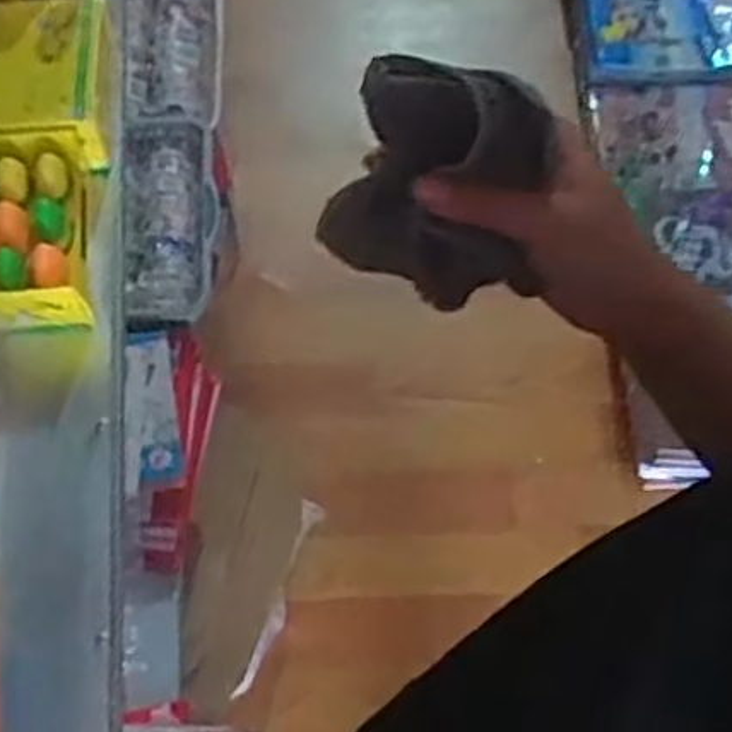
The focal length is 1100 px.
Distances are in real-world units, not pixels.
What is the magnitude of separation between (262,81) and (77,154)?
3.639ft

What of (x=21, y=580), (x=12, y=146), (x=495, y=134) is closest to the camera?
(x=495, y=134)

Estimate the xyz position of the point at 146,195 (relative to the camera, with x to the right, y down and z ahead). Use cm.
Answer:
(-25.0, -19.2, 124.1)

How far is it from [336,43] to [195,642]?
106.1 centimetres

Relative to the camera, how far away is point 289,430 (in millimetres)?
1453

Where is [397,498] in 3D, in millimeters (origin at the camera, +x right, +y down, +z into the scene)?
(39, 175, 1447)

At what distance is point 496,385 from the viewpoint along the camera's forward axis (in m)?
1.515

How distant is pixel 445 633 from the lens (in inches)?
54.38

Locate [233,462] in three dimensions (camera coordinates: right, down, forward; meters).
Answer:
(-0.169, 0.123, 1.380)

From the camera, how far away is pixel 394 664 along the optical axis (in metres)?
1.365

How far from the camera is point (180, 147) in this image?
1.279 metres

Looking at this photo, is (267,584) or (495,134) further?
(267,584)

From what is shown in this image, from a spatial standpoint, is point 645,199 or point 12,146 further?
point 645,199

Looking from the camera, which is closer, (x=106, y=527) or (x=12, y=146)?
(x=106, y=527)

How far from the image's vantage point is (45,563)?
0.725 meters

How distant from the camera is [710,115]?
166.3cm

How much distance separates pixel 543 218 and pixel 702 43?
4.365ft

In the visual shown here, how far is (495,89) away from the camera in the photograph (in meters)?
0.424

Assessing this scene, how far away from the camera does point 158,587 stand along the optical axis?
43.76 inches

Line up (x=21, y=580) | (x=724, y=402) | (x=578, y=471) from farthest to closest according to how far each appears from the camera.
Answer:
(x=578, y=471) > (x=21, y=580) > (x=724, y=402)

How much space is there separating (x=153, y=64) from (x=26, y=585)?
0.794 meters

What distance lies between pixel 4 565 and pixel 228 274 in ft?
2.917

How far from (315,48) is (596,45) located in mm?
452
